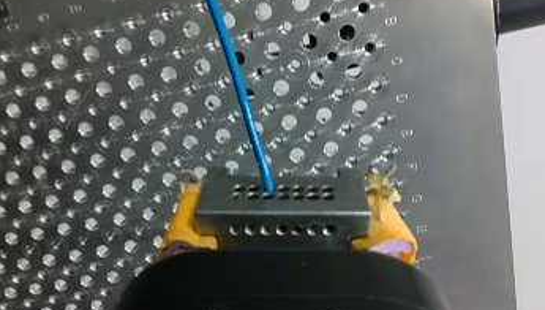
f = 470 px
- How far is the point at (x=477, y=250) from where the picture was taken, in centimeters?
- 28.3 cm
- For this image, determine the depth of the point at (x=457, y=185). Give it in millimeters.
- 271 mm
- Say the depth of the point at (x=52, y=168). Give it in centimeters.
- 29.9 cm
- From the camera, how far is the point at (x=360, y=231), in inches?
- 5.2 in
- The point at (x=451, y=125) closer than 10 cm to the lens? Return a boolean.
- False
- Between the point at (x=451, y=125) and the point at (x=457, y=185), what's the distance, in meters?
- 0.037 m
